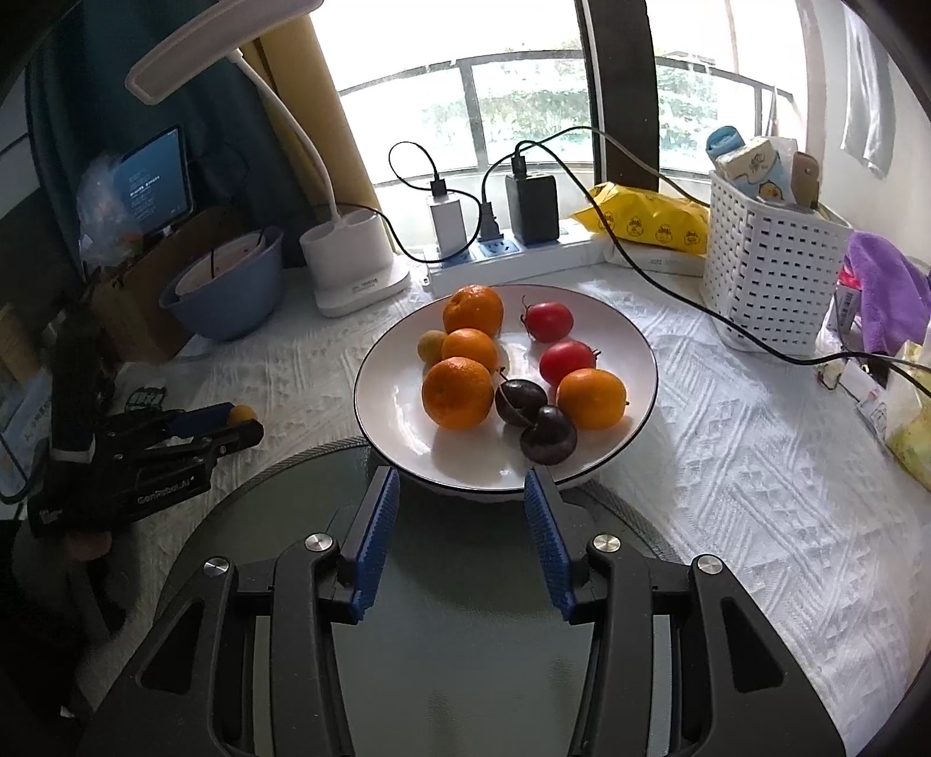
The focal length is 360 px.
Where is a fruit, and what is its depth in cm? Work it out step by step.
Pixel: (457, 392)
Opposite edges: (421, 393), (493, 393)
Size in the image = 493 − 421 = 72 px
True size ≈ 3.8 cm
Distance from the camera = focal length × true size / size in the image = 360 × 3.8 / 72 = 19.0 cm
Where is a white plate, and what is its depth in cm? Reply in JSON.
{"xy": [476, 463], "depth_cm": 18.4}
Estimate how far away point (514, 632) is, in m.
0.124
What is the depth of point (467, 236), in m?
0.333
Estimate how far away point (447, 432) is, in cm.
20.3
